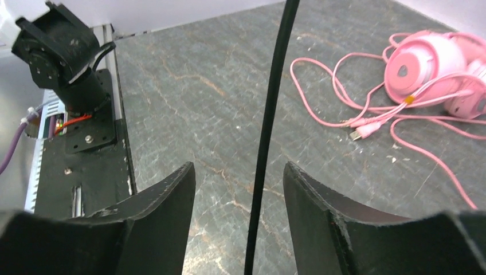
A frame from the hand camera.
(1) How far are the tips of the gripper jaws from the pink headphones at pixel [436, 64] in inches?
Solution: 13.0 in.
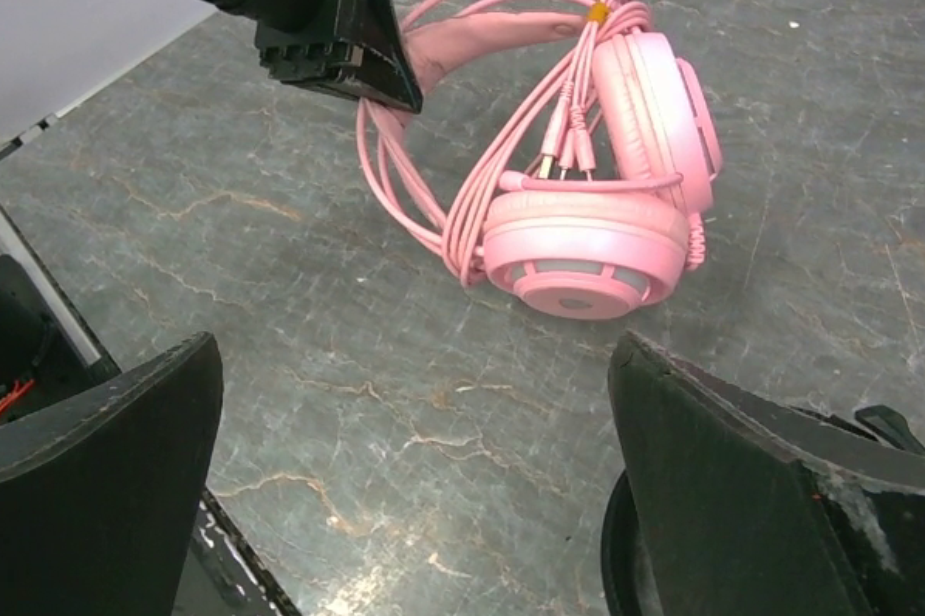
(2) How far are the tips of the gripper jaws from the pink headphones in inches?
Solution: 7.1 in.
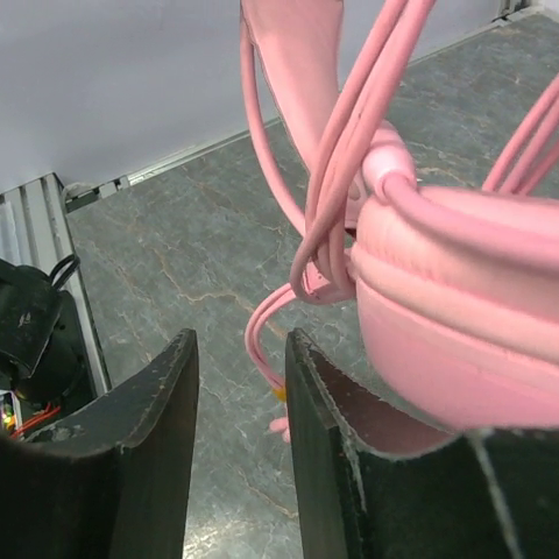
(3) How far are the tips of the gripper jaws from the ear cup at pixel [511, 344] in inches?
Solution: 3.0 in.
